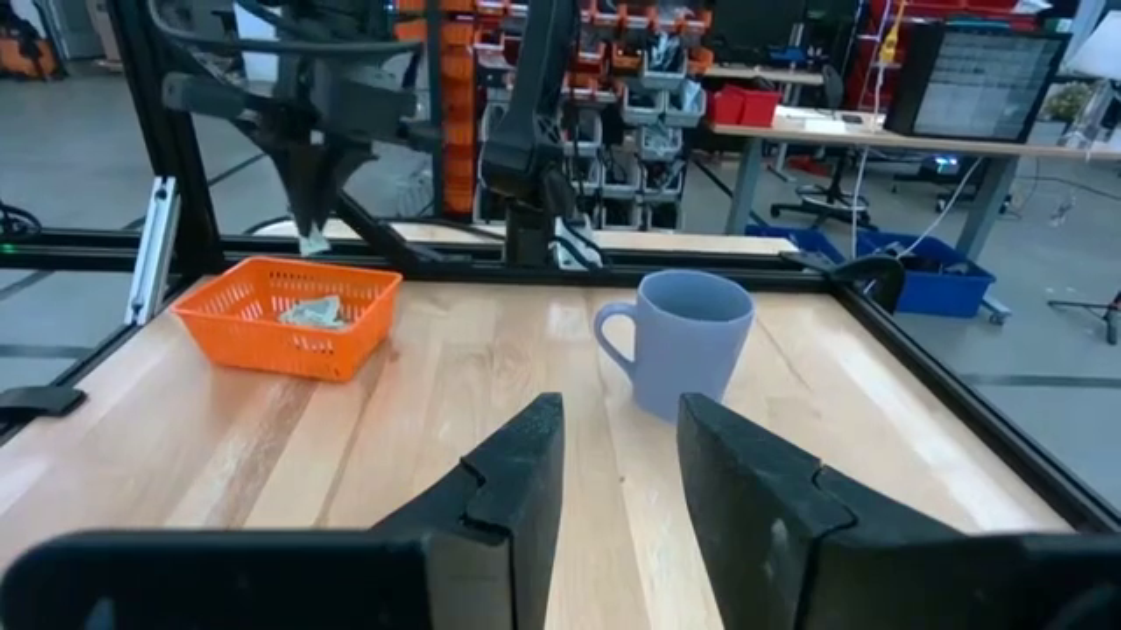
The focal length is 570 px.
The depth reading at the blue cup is 0.401 meters.
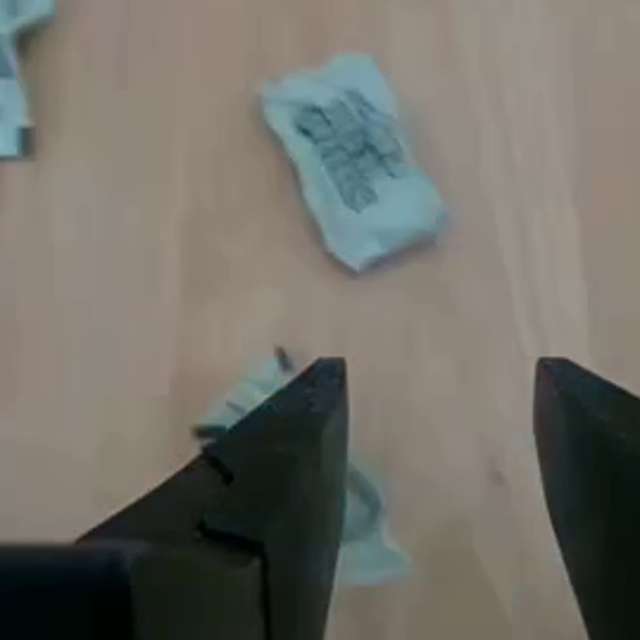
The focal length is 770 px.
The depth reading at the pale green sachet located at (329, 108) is 0.193 meters.
